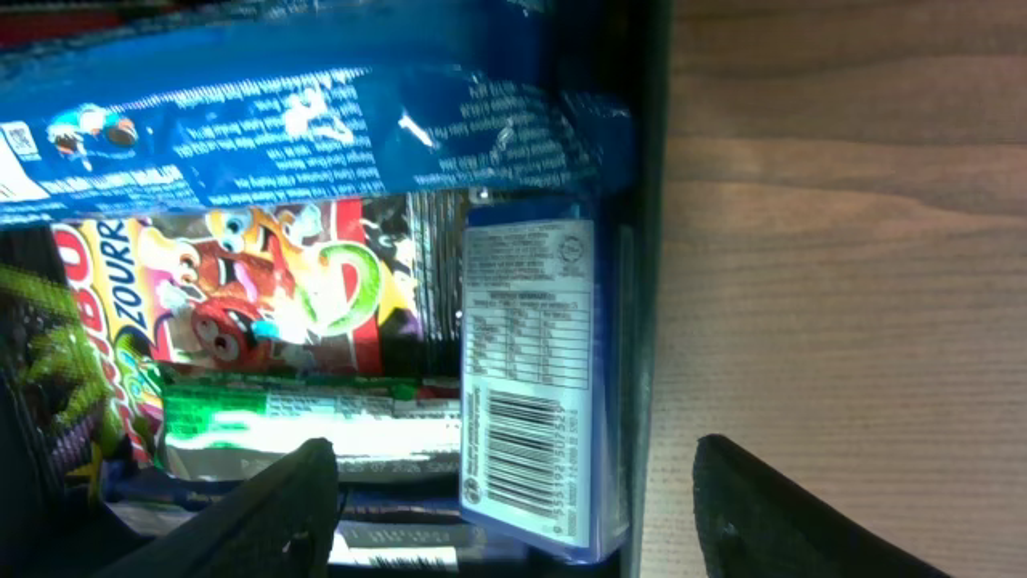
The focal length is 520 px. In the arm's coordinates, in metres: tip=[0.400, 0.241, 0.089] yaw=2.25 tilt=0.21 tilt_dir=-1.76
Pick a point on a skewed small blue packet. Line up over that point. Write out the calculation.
Skewed small blue packet: at (286, 101)
Where the gripper would land: (548, 313)
Error right in the picture ≈ -0.045 m
Error up in the picture ≈ 0.066 m
Picture right, in the arm's axes = (cos(yaw), sin(yaw)) = (cos(2.25), sin(2.25)) = (-0.628, 0.778)
Picture up, in the arm's axes = (-sin(yaw), cos(yaw)) = (-0.778, -0.628)
Move = error right × picture right + error up × picture up = -0.045 × (-0.628, 0.778) + 0.066 × (-0.778, -0.628) = (-0.023, -0.076) m
Goal = tip + move = (0.400, 0.241) + (-0.023, -0.076) = (0.377, 0.165) m
Length of the move = √((-0.023)² + (-0.076)²) = 0.079 m
Lined up before moving (within 0.02 m)? 0.079 ≥ 0.02, so no
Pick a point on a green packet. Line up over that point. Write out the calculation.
Green packet: at (241, 418)
Where the gripper would land: (548, 313)
Error right in the picture ≈ -0.083 m
Error up in the picture ≈ -0.017 m
Picture right, in the arm's axes = (cos(yaw), sin(yaw)) = (cos(2.25), sin(2.25)) = (-0.628, 0.778)
Picture up, in the arm's axes = (-sin(yaw), cos(yaw)) = (-0.778, -0.628)
Move = error right × picture right + error up × picture up = -0.083 × (-0.628, 0.778) + (-0.017) × (-0.778, -0.628) = (0.065, -0.054) m
Goal = tip + move = (0.400, 0.241) + (0.065, -0.054) = (0.465, 0.187) m
Length of the move = √(0.065² + (-0.054)²) = 0.085 m
Lined up before moving (within 0.02 m)? 0.085 ≥ 0.02, so no
